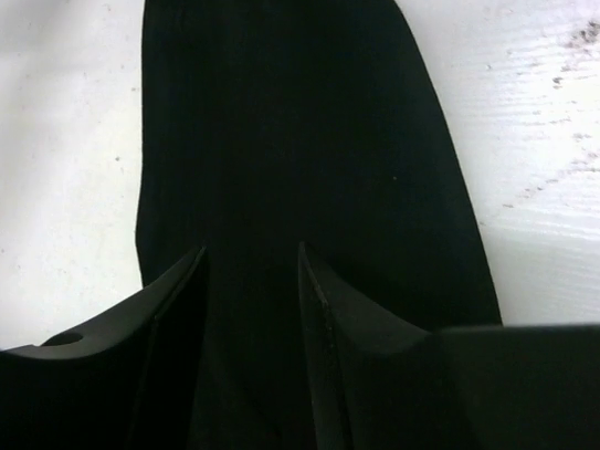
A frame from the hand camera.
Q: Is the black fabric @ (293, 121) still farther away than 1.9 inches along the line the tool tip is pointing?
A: yes
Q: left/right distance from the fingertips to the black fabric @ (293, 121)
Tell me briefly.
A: Just about 0.7 inches right.
